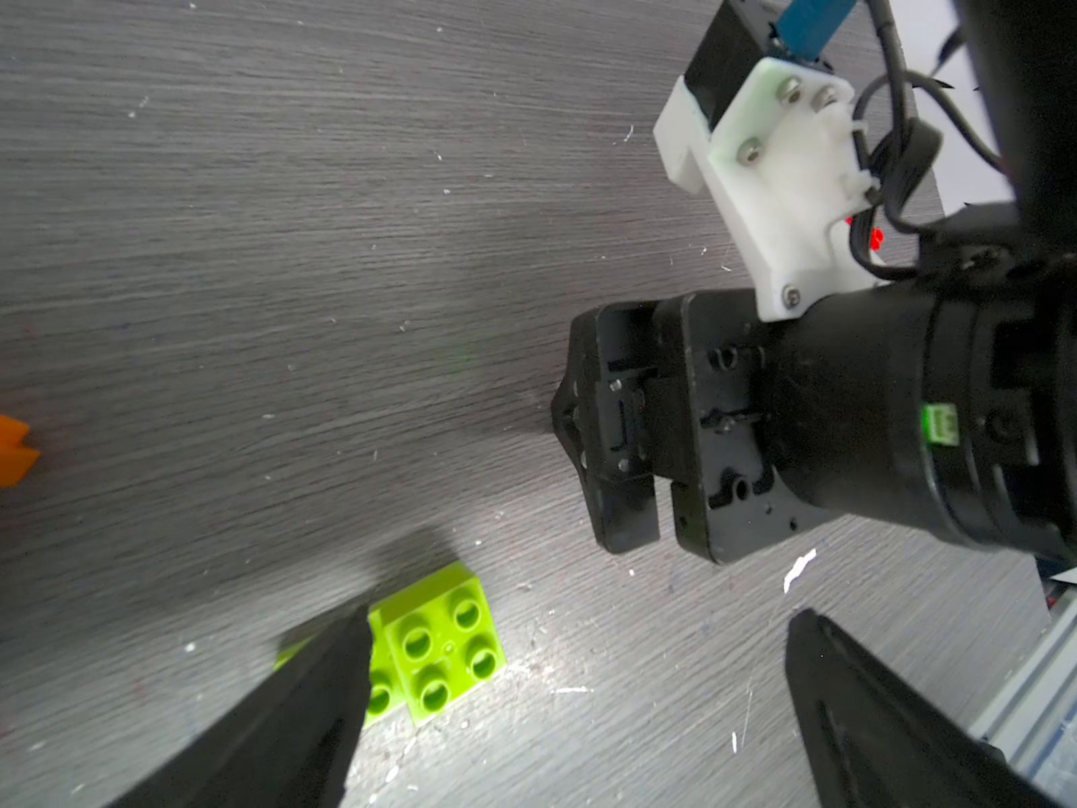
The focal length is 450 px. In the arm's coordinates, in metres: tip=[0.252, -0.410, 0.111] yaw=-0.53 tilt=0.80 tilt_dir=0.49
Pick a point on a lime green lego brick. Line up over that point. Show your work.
Lime green lego brick: at (436, 621)
Going straight down, the gripper lands at: (479, 587)
Offset right in the image ≈ -0.013 m
Offset up in the image ≈ -0.008 m
Image right, in the arm's axes = (cos(yaw), sin(yaw)) = (cos(-0.53), sin(-0.53)) = (0.863, -0.506)
Image up, in the arm's axes = (-sin(yaw), cos(yaw)) = (0.506, 0.863)
Move = offset right × image right + offset up × image up = -0.013 × (0.863, -0.506) + (-0.008) × (0.506, 0.863) = (-0.015, 0.000) m
New position = tip + move = (0.252, -0.410) + (-0.015, 0.000) = (0.237, -0.410) m
Distance to move = √((-0.015)² + 0.000²) = 0.015 m
Lined up before moving (within 0.02 m)? 0.015 < 0.02, so yes
